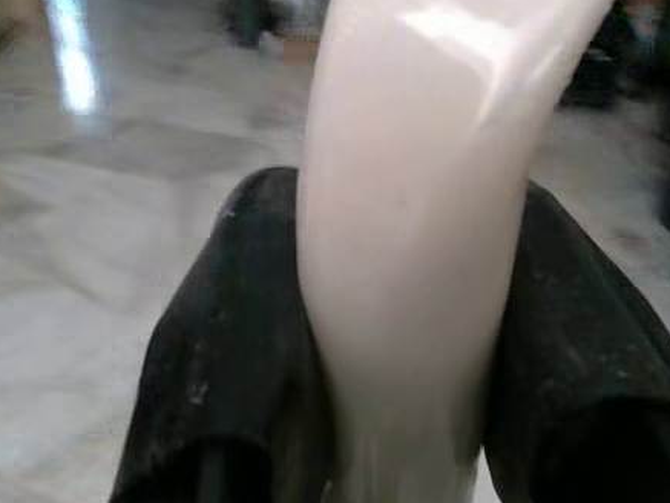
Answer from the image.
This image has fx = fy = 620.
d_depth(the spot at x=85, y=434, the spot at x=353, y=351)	85.7 cm
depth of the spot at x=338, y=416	6.7 cm
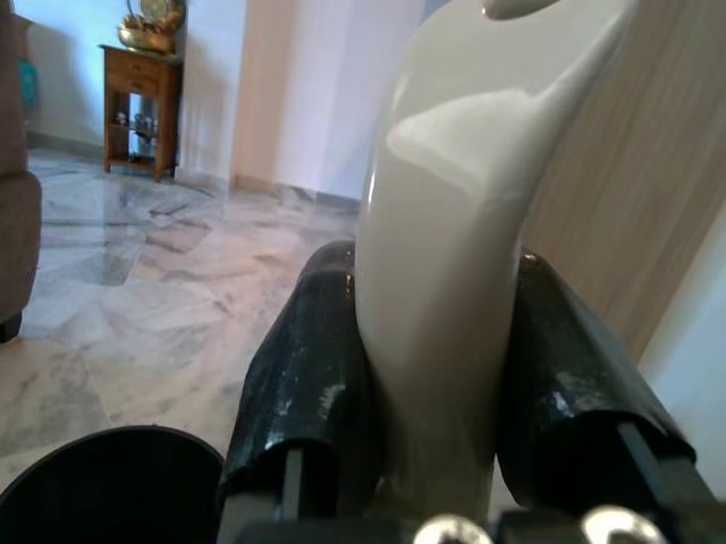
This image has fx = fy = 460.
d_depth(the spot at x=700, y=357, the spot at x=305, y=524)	85.6 cm
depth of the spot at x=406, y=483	6.8 cm
